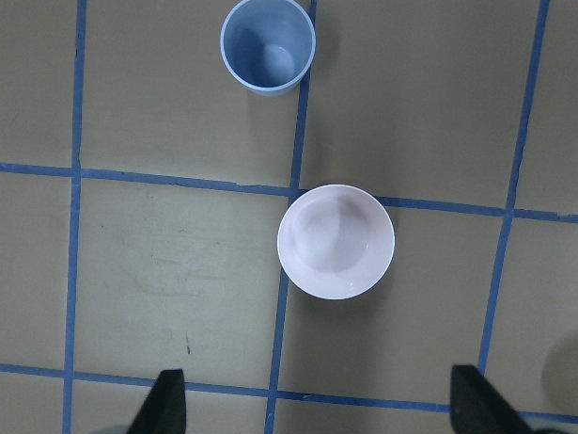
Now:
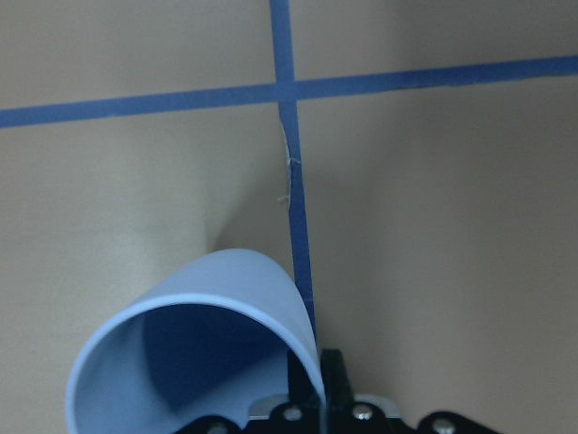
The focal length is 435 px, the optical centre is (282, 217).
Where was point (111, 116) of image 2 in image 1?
out of view
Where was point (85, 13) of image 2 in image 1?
out of view
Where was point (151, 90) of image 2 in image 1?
out of view
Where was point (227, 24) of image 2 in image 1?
out of view
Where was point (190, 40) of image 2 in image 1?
out of view
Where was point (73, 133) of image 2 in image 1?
out of view
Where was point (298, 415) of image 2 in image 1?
on the gripper
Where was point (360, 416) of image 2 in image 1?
on the gripper
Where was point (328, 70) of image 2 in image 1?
out of view
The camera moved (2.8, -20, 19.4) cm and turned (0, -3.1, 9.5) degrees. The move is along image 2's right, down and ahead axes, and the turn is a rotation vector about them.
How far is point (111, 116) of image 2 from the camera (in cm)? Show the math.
Match in image 1: out of view, so can't triangulate
Depth by eye: about 25.6 cm
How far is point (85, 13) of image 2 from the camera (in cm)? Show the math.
Match in image 1: out of view, so can't triangulate
Depth by eye: about 24.9 cm
